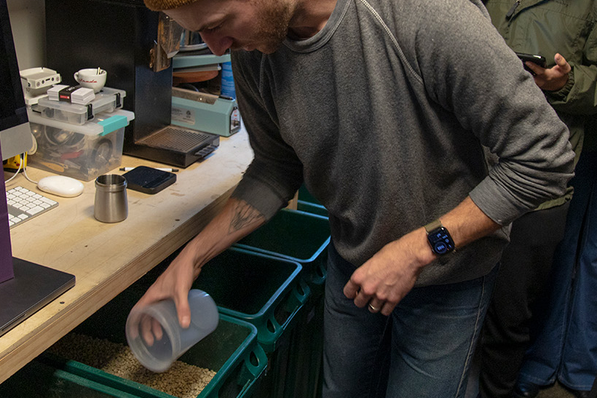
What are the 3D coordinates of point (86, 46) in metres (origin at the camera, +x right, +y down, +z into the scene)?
(-0.58, -0.42, 1.83)

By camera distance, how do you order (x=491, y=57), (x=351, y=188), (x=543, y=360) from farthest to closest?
(x=543, y=360), (x=351, y=188), (x=491, y=57)

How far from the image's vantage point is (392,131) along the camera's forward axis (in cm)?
114

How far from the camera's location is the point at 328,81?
3.73 feet

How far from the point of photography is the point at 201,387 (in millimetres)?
1550

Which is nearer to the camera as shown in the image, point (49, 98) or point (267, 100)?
point (267, 100)

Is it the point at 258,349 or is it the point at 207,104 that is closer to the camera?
the point at 258,349

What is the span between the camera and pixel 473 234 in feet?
3.81

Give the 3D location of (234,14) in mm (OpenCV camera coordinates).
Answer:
(-95, -271, 988)

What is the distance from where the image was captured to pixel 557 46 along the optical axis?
177 cm

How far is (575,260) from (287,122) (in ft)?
5.08

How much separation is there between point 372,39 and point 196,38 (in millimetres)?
1214

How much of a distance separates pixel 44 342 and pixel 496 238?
82 centimetres

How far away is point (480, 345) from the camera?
2176 millimetres

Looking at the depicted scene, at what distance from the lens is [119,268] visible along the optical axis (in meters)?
1.32

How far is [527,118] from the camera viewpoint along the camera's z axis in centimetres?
108

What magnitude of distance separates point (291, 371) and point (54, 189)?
2.46ft

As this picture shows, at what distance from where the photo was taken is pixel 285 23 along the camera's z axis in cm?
105

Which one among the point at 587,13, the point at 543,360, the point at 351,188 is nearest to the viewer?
the point at 351,188

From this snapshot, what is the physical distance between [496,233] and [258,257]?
717mm

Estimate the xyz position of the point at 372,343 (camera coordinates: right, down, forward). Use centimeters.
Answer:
(15, 30, 145)

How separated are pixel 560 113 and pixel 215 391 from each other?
1133mm

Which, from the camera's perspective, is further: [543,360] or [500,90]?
[543,360]
